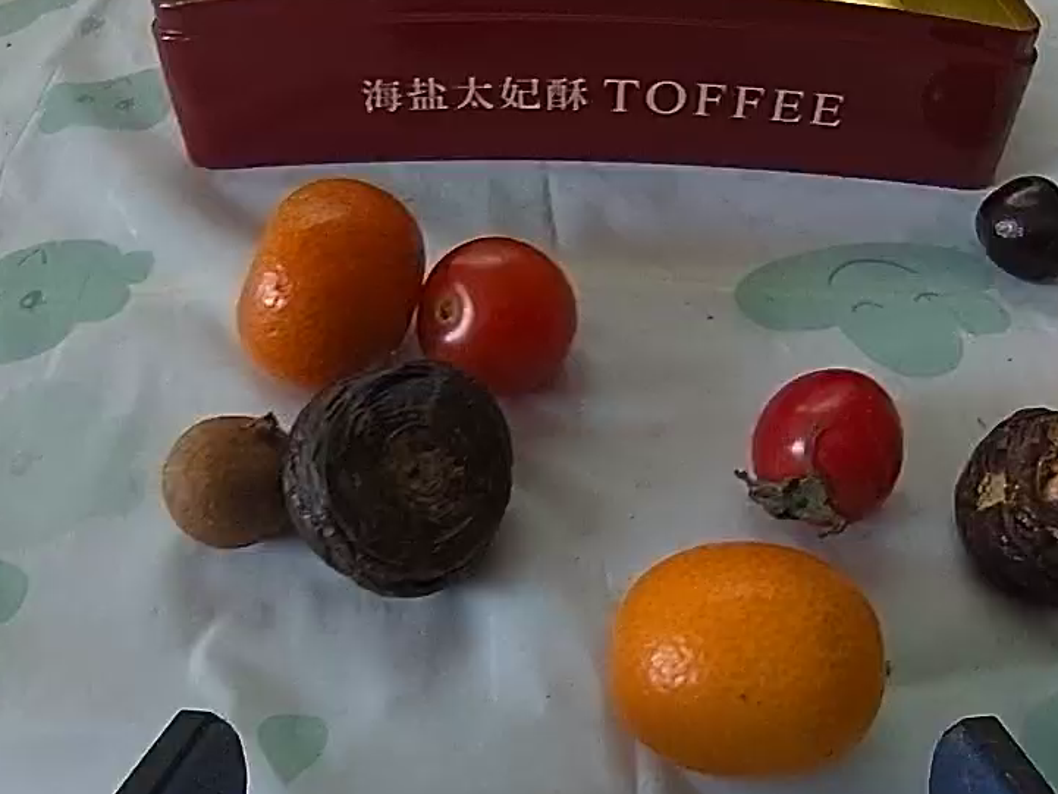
(1) After a horizontal flip of the picture, which one should I tell a viewer is the leftmost, the red fruit at <829, 432> or the small round brown fruit at <217, 485>?
Solution: the red fruit
(2) To tow the small round brown fruit at <217, 485> over to the dark wrinkled fruit at <398, 471>, which way should the robot drag it, left or right?
Solution: right
(3) Sorting the red fruit at <829, 432> and the dark wrinkled fruit at <398, 471> by pixel x in ascending order, which comes first, the red fruit at <829, 432> or the dark wrinkled fruit at <398, 471>?
Solution: the dark wrinkled fruit
